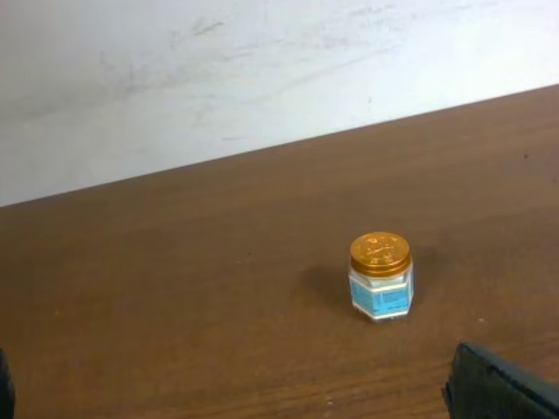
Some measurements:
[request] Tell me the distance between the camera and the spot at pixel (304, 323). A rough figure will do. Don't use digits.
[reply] thirty-four centimetres
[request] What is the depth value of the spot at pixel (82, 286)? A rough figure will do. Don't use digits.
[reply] forty-two centimetres
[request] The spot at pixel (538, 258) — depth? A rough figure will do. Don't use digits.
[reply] thirty-six centimetres
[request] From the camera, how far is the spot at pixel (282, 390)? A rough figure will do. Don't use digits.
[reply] twenty-nine centimetres
